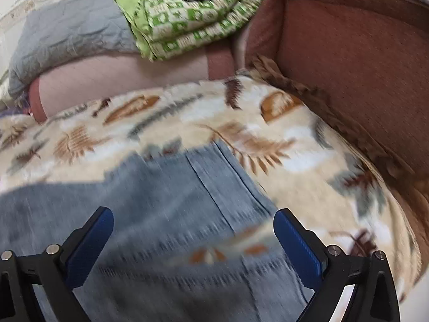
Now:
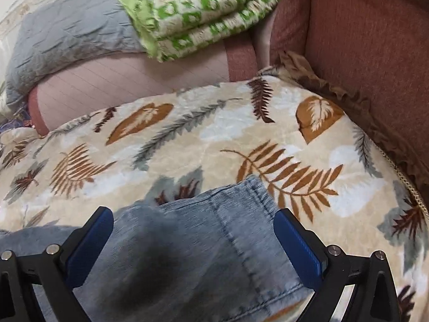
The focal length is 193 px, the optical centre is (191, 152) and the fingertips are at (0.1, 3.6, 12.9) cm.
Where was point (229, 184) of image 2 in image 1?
[201, 147]
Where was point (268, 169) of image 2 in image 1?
[232, 139]
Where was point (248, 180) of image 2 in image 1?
[215, 143]
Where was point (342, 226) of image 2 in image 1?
[293, 179]
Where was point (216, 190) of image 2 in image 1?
[190, 149]
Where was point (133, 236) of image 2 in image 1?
[126, 177]
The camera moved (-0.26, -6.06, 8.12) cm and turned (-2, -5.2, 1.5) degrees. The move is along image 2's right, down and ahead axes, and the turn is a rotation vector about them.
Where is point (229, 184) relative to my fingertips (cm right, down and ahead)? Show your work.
Match in image 1: (201, 147)
Lens distortion: small
Corrected for the turn = (201, 147) rotated by (2, 5.2, -1.5) degrees = (218, 140)
Shift in y = 140 − 184 = -44 px
Pixels from centre = 140 − 152 = -12 px
Depth = (focal length × move down − pixels from centre × move ahead) ÷ shift = (193 × (-6.06) − (-12) × 8.12) ÷ (-44) = (-1169.58 − (-97.44)) ÷ (-44) = -1072.14 ÷ (-44) = 24.4 cm
Right of the camera ≈ 4.9 cm
Down from the camera ≈ 4.2 cm
Offset = (right, down, depth) − fingertips = (4.9, 4.2, 24.4) − (0.1, 3.6, 12.9) = (4.8, 0.6, 11.5) cm
Between the fingers? no
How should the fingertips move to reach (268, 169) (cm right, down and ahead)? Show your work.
Match in image 1: (232, 139)
Lens distortion: small
Corrected for the turn = (232, 139) rotated by (2, 5.2, -1.5) degrees = (250, 130)
Shift in y = 130 − 169 = -39 px
Pixels from centre = 130 − 152 = -22 px
Depth = (focal length × move down − pixels from centre × move ahead) ÷ shift = (193 × (-6.06) − (-22) × 8.12) ÷ (-39) = (-1169.58 − (-178.64)) ÷ (-39) = -990.94 ÷ (-39) = 25.4 cm
Right of the camera ≈ 10.8 cm
Down from the camera ≈ 2.4 cm
Offset = (right, down, depth) − fingertips = (10.8, 2.4, 25.4) − (0.1, 3.6, 12.9) = (10.7, -1.2, 12.5) cm
Between the fingers? no
